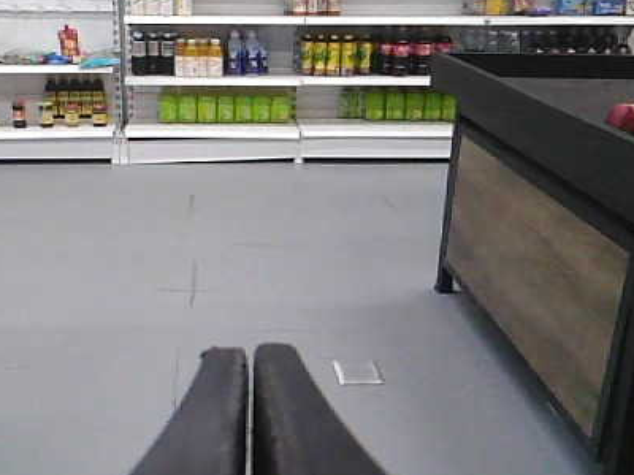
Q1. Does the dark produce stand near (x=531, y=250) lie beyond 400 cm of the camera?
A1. no

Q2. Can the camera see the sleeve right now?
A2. no

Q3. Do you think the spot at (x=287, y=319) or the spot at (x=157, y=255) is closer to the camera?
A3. spot at (x=287, y=319)

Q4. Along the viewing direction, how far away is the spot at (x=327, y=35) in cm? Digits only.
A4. 400

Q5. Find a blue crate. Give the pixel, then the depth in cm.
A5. blue crate not visible

